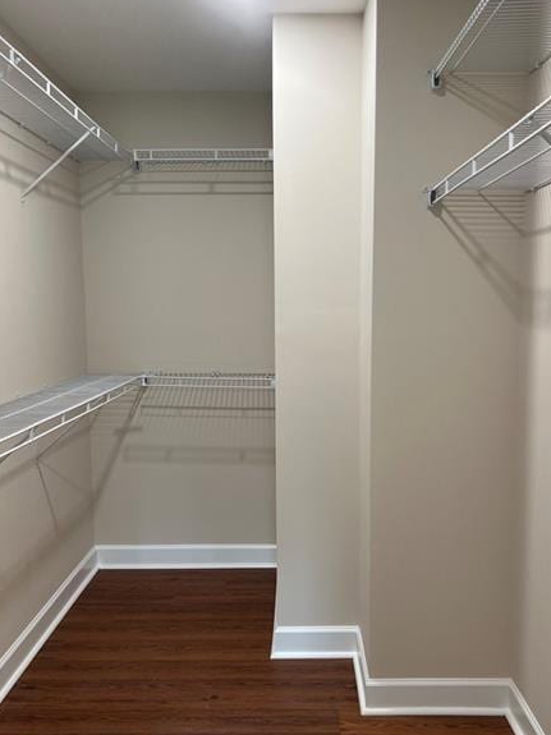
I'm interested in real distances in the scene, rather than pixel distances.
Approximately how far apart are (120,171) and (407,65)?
5.80ft

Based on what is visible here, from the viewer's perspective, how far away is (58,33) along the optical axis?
2.69 meters

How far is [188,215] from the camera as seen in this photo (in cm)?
353

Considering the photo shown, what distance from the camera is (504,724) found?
2.23 metres

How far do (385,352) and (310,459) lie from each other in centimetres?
63

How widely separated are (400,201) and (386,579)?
1.24 metres

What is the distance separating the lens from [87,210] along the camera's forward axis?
3.52m

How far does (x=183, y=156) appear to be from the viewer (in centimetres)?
343

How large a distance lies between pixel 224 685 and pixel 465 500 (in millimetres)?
1125

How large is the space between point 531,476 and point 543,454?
13 centimetres

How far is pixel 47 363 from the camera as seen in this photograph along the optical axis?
300 centimetres

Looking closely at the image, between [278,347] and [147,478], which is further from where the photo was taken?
[147,478]

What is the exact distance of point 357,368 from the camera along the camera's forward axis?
2.62 metres

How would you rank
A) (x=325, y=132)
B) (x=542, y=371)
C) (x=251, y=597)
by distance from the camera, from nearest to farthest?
1. (x=542, y=371)
2. (x=325, y=132)
3. (x=251, y=597)

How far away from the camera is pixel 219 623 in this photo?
3.01 metres

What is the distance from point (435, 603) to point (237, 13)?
2.16 meters

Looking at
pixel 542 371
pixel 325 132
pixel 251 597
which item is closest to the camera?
pixel 542 371

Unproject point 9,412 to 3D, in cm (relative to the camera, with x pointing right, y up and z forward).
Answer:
(-90, -15, 236)

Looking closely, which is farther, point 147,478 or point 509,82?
point 147,478

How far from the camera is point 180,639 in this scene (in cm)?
287

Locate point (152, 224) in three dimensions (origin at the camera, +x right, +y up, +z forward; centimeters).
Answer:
(-62, 72, 353)

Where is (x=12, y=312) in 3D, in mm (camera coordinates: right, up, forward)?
(-987, 204, 2613)
